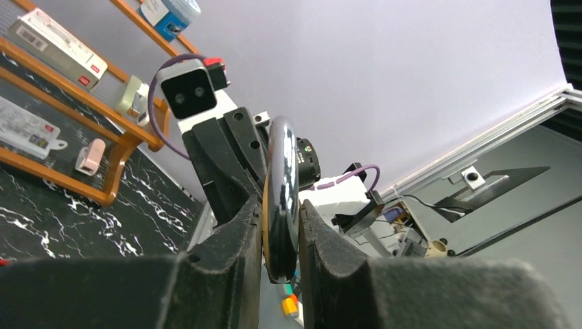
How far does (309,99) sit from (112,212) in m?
0.495

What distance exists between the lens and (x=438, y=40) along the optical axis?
0.672 meters

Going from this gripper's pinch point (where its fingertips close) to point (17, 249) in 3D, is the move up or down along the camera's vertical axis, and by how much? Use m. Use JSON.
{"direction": "down", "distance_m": 0.094}

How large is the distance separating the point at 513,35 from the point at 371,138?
0.389 meters

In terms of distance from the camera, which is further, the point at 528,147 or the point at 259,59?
the point at 528,147

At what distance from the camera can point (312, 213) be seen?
117 millimetres

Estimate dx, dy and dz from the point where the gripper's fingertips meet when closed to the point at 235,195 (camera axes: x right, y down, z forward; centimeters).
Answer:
(-3.8, 0.5, 9.0)

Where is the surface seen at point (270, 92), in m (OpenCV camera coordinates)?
(-0.038, -0.182, 0.726)

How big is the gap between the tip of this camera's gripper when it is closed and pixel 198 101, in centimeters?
15.7

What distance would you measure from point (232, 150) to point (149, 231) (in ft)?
1.542

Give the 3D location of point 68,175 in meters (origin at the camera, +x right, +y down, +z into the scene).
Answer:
(-0.374, 0.015, 0.504)

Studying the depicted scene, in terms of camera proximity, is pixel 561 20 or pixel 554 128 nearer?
pixel 561 20

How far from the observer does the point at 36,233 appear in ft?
1.409

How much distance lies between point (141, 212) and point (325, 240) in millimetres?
626

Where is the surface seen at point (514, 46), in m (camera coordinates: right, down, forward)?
(0.533, -0.283, 0.683)

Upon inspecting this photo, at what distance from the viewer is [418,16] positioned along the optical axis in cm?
64.7

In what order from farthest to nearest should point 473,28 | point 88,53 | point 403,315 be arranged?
point 473,28 > point 88,53 > point 403,315

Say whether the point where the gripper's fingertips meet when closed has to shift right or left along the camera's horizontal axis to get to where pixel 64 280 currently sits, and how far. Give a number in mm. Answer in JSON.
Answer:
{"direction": "left", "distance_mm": 22}

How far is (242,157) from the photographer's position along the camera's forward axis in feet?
0.766

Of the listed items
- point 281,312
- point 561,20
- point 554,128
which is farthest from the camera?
point 554,128

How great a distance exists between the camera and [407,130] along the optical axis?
2.560 ft

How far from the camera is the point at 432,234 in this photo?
300.3 cm

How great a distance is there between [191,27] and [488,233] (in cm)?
305.8

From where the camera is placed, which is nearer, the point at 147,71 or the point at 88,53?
the point at 88,53

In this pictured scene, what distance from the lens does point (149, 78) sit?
0.706 meters

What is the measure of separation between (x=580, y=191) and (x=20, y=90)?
11.956 feet

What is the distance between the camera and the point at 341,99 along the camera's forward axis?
73.4 centimetres
